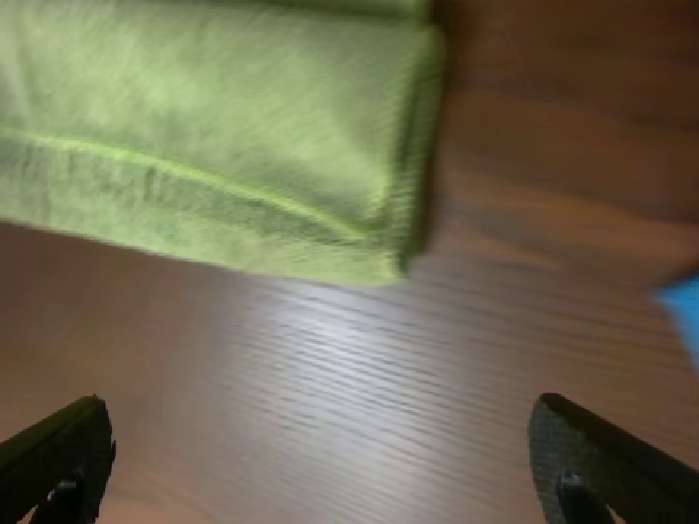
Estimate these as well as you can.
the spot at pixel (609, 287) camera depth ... 6.0 in
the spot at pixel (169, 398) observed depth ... 9.2 in
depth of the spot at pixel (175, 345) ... 8.7 in
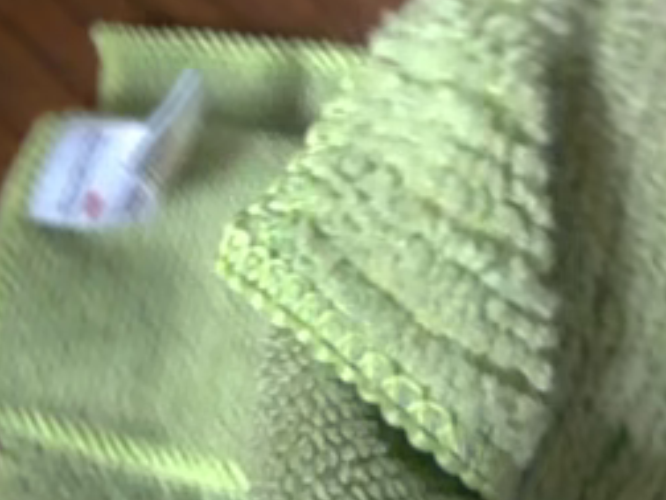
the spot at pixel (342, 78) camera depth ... 6.4 in
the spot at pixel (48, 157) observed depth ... 6.3 in
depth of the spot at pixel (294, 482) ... 2.9 in
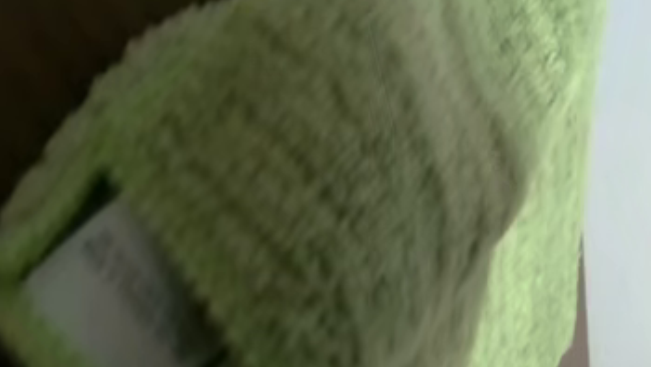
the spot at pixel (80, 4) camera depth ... 3.3 in
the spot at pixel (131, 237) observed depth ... 2.7 in
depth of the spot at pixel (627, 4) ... 9.9 in
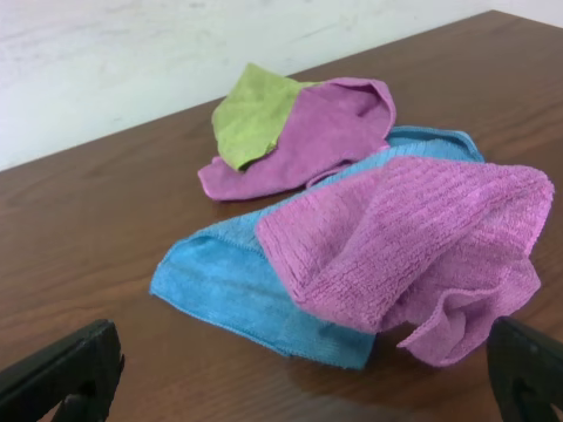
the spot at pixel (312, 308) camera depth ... 8.7 in
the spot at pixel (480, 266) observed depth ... 8.6 in
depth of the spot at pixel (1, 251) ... 16.4 in
